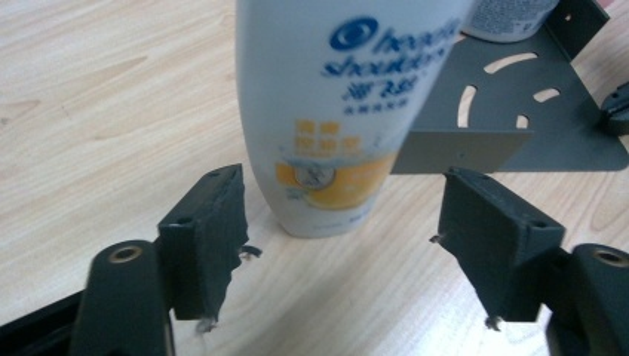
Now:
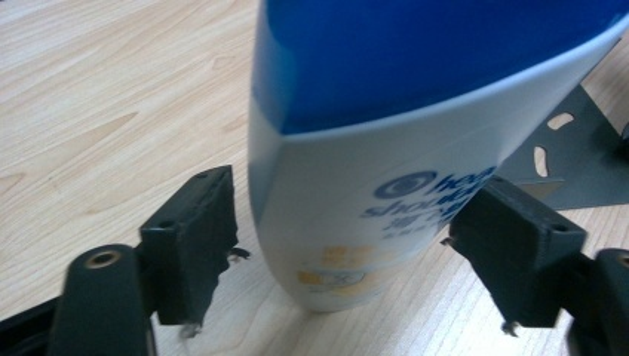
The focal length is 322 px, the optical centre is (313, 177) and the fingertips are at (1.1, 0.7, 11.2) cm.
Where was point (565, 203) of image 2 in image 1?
[541, 166]
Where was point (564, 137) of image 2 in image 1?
[548, 108]
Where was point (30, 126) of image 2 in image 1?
[46, 61]
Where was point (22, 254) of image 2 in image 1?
[34, 168]
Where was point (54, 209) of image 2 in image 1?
[64, 133]
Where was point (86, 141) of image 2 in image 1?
[99, 78]
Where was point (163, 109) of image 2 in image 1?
[172, 55]
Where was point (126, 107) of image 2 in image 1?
[137, 52]
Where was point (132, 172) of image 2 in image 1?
[138, 108]
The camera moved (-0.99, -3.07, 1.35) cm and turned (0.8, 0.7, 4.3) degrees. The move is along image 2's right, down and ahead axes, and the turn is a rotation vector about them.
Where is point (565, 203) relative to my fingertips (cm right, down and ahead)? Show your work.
Match in image 1: (541, 166)
Lens distortion: small
Without the rotation = (541, 166) rotated by (-0.8, -0.7, -4.3) degrees = (534, 154)
Shift in y = 154 - 203 = -49 px
Pixels from centre = 154 - 177 = -23 px
Depth = (focal length * move down - pixels from centre * move ahead) / shift = (322 * (-3.07) - (-23) * 1.35) / (-49) = (-988.54 - (-31.05)) / (-49) = -957.49 / (-49) = 19.5 cm
Right of the camera ≈ 15.5 cm
Down from the camera ≈ 1.6 cm
Offset = (right, down, depth) - fingertips = (15.5, 1.6, 19.5) - (1.1, 0.7, 11.2) = (14.4, 0.9, 8.3) cm
Between the fingers? no
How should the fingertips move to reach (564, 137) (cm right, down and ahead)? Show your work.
Match in image 1: (548, 108)
Lens distortion: small
Without the rotation = (548, 108) rotated by (-0.8, -0.7, -4.3) degrees = (536, 96)
Shift in y = 96 - 137 = -41 px
Pixels from centre = 96 - 177 = -81 px
Depth = (focal length * move down - pixels from centre * move ahead) / shift = (322 * (-3.07) - (-81) * 1.35) / (-41) = (-988.54 - (-109.35)) / (-41) = -879.19 / (-41) = 21.4 cm
Right of the camera ≈ 16.9 cm
Down from the camera ≈ -2.7 cm
Offset = (right, down, depth) - fingertips = (16.9, -2.7, 21.4) - (1.1, 0.7, 11.2) = (15.8, -3.4, 10.2) cm
Between the fingers? no
